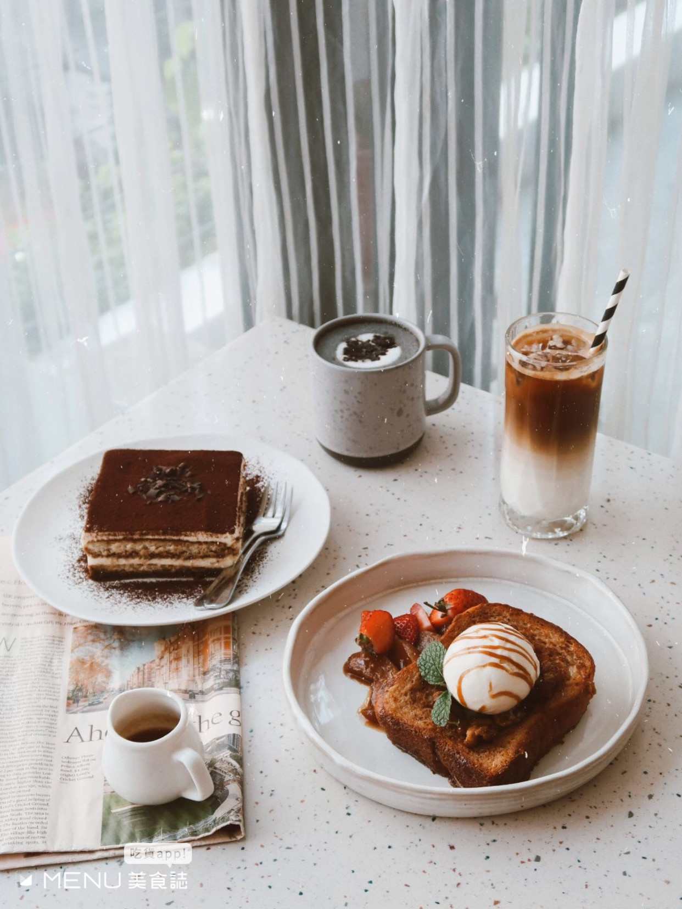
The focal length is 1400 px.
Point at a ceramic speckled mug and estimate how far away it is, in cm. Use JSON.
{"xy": [378, 390], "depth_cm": 104.6}
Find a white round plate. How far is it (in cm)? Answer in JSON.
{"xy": [431, 582], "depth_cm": 97.0}
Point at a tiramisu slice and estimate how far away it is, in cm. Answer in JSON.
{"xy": [165, 514], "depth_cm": 97.6}
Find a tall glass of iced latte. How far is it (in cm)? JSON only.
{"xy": [549, 422], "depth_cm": 96.9}
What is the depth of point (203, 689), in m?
0.905
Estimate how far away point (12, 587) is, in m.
0.980
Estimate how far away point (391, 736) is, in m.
0.855
